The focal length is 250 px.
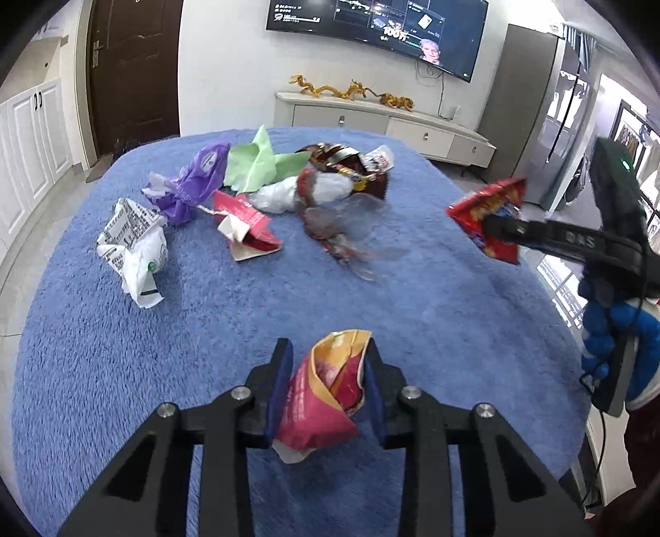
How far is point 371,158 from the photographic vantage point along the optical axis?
0.306 m

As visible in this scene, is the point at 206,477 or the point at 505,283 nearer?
the point at 206,477

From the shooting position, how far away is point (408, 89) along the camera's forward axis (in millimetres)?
1381

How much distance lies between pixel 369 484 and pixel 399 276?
15.8cm

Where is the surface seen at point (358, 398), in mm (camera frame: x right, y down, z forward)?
(15, 54, 105)

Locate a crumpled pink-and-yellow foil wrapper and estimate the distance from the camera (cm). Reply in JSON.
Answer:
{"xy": [324, 396], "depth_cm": 9.7}

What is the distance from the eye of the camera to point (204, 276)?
17.9 centimetres

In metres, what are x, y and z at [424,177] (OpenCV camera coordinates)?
(0.159, -0.164, 0.367)

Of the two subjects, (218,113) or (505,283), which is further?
(218,113)

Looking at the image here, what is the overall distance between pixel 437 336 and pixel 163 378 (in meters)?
0.189

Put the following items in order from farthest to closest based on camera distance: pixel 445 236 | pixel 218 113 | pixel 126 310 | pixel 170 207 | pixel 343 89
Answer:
pixel 343 89 → pixel 218 113 → pixel 445 236 → pixel 170 207 → pixel 126 310

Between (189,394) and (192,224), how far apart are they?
16.2 centimetres

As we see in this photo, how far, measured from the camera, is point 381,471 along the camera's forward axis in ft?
0.351

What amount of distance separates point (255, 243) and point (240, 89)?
1.492 m

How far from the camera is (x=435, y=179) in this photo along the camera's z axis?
0.373 m

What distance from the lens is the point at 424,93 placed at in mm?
1428

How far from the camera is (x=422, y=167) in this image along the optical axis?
397 mm

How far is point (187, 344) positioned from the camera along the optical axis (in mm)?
142
